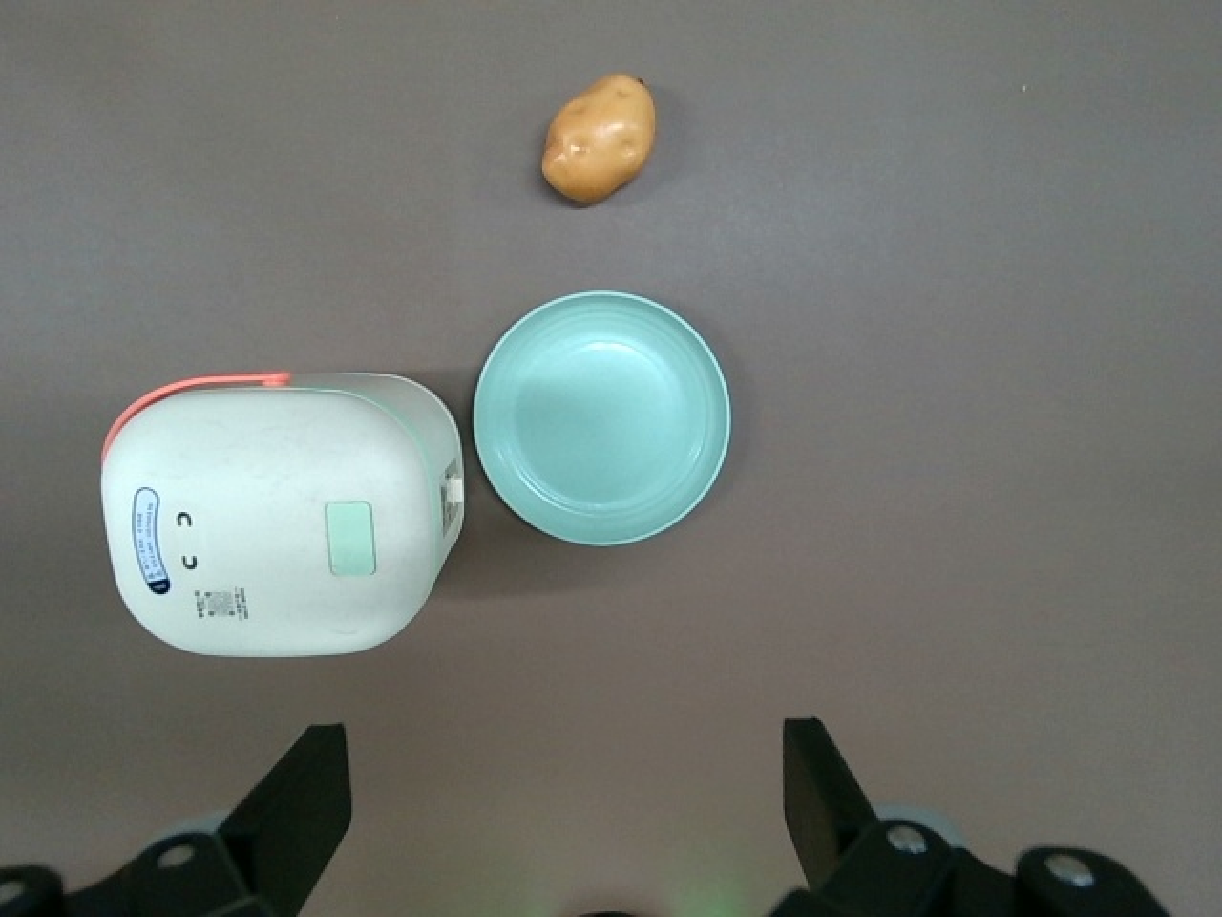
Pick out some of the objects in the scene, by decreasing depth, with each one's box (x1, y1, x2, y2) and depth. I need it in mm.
turquoise plate: [474, 290, 731, 546], 585 mm
brown potato: [542, 73, 655, 204], 500 mm
white rice cooker: [101, 373, 464, 657], 411 mm

